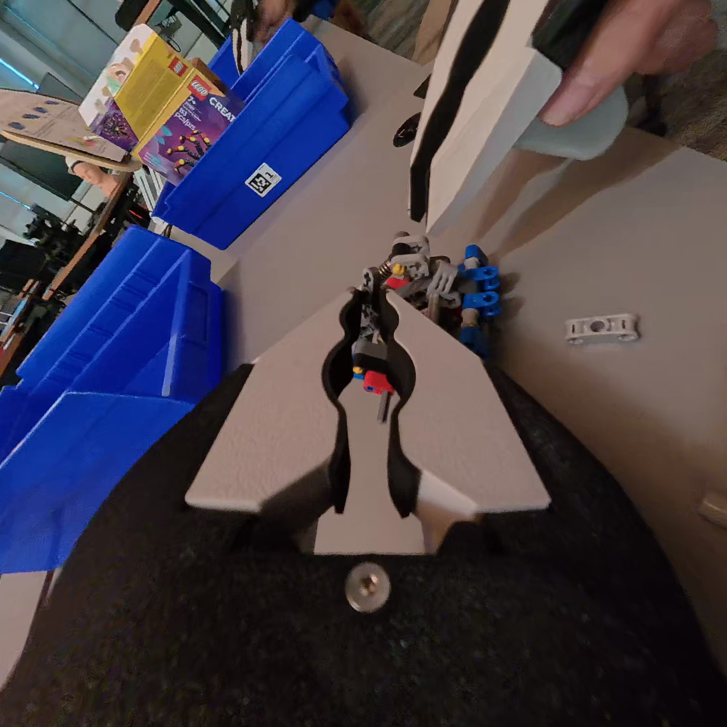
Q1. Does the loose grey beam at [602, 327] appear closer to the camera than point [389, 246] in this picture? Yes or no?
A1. Yes

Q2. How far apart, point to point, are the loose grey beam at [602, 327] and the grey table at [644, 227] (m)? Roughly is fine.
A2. 0.05

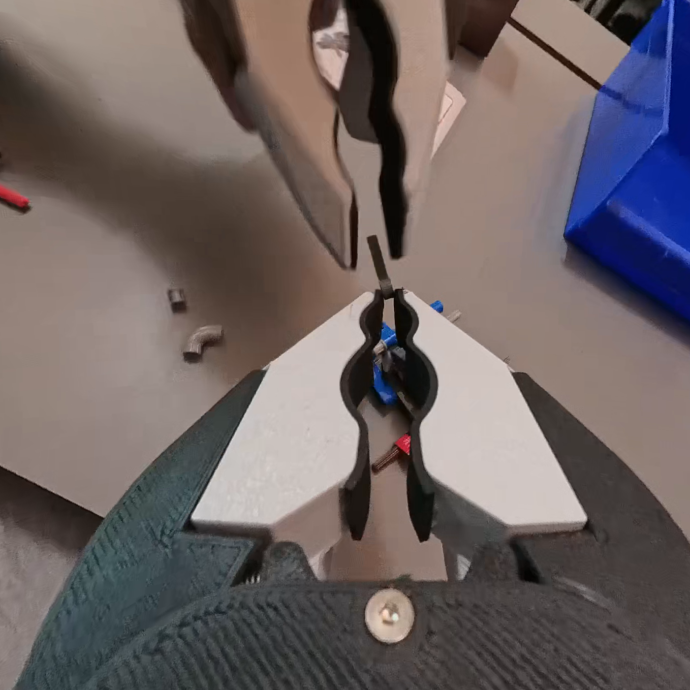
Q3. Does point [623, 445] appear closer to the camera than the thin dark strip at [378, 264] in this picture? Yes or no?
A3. No

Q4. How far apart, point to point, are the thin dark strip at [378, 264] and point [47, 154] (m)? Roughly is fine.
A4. 0.19

